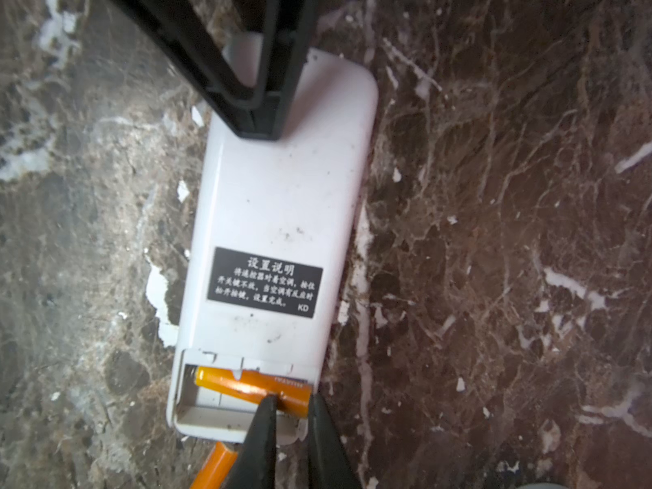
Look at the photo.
Relative to where the gripper currently aims, the remote control @ (282, 203) lies 0.00 metres left and 0.06 metres up.
To be level with the remote control @ (282, 203), the gripper must still advance 0.03 metres.
